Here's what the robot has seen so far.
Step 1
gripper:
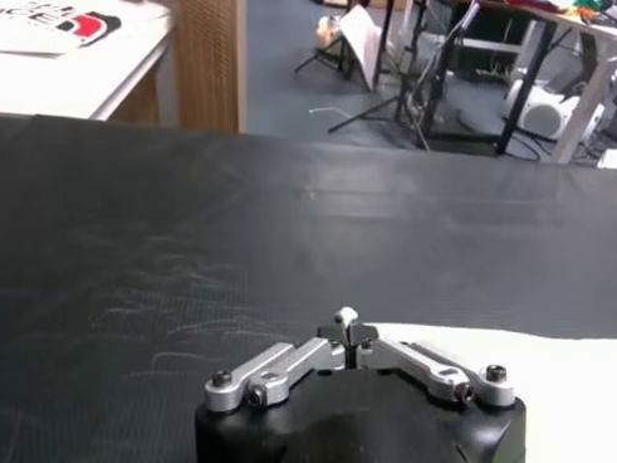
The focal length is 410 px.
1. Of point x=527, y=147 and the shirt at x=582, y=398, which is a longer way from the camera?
Point x=527, y=147.
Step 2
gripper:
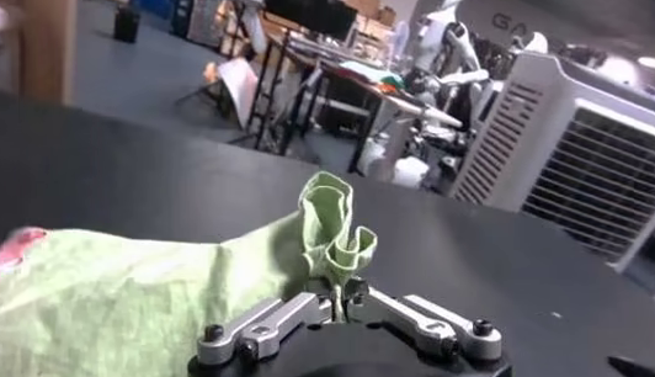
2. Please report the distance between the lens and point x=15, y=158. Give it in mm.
Around 394 millimeters.
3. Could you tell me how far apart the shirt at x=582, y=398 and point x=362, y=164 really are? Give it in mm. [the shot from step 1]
Around 237 millimeters.
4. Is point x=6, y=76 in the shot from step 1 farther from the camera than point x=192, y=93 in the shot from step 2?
No.
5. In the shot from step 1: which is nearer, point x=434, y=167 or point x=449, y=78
Point x=434, y=167.
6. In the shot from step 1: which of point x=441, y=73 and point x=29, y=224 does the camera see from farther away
Point x=441, y=73.
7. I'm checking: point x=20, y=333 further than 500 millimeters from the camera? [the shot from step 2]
No.
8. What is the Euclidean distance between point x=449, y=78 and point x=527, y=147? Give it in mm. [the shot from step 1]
Around 1213 millimeters.
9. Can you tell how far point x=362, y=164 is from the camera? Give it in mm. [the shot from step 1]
Around 367 millimeters.
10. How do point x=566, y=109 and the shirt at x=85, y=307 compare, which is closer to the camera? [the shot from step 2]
The shirt at x=85, y=307.
